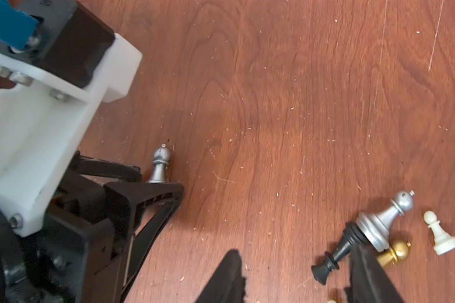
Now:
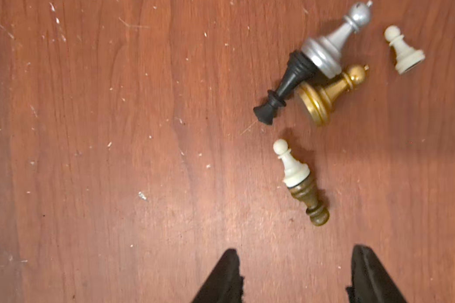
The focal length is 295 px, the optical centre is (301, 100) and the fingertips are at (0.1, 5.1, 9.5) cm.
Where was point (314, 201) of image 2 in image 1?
out of view
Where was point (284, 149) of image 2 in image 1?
out of view
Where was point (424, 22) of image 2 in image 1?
out of view
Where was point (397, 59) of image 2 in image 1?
[435, 241]
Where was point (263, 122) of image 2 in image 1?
[318, 280]
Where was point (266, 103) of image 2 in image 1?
[322, 264]
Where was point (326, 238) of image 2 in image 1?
out of view
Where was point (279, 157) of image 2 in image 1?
out of view
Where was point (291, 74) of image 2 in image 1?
[345, 242]
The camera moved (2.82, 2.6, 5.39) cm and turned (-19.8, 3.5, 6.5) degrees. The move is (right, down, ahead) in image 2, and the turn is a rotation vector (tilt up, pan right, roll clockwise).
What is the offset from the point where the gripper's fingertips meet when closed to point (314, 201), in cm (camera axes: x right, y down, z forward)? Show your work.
In image 1: out of view, so can't triangulate
Depth ≈ 16.5 cm
Right of the camera ≈ 0.7 cm
Down from the camera ≈ 5.3 cm
Offset = (right, down, depth) - fingertips = (0.7, 5.3, 16.5) - (0.1, 5.1, 9.5) = (0.6, 0.2, 7.0) cm
Between the fingers? no
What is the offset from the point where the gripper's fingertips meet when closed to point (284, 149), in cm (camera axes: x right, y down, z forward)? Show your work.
In image 1: out of view, so can't triangulate
Depth ≈ 16.4 cm
Right of the camera = (x - centre x) * depth / focal length = (284 - 301) * 16.4 / 295 = -0.9 cm
Down from the camera = (y - centre y) * depth / focal length = (149 - 100) * 16.4 / 295 = 2.7 cm
Offset = (right, down, depth) - fingertips = (-0.9, 2.7, 16.4) - (0.1, 5.1, 9.5) = (-1.0, -2.4, 6.9) cm
Between the fingers? no
